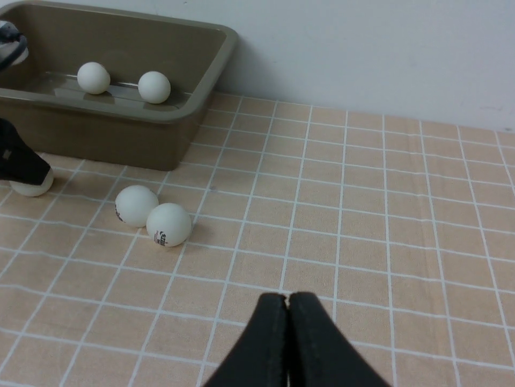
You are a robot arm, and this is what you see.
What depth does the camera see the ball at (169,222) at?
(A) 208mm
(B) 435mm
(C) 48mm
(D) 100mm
(B) 435mm
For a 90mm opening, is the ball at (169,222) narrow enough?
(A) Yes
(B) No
(A) Yes
